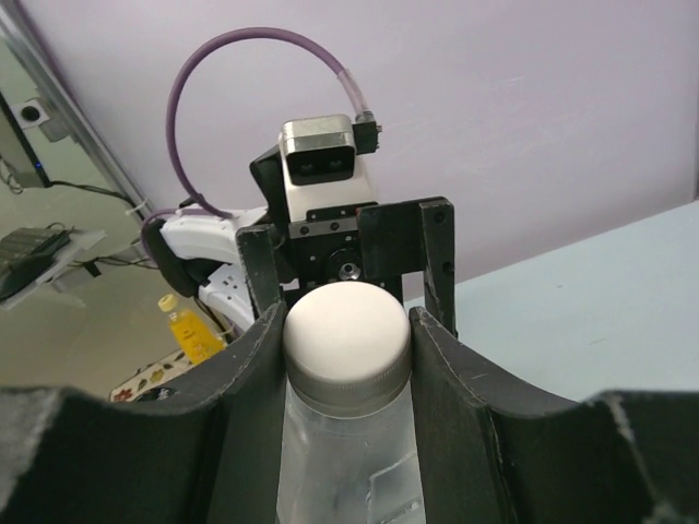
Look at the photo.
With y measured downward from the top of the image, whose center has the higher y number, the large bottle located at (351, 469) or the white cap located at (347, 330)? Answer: the large bottle
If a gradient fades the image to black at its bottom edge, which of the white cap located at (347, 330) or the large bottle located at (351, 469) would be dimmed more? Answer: the large bottle
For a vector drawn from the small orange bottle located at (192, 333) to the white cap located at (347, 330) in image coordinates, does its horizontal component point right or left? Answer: right
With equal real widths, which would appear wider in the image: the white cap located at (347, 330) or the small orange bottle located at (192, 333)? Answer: the white cap
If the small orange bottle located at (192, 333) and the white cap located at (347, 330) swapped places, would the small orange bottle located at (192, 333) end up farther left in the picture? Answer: no
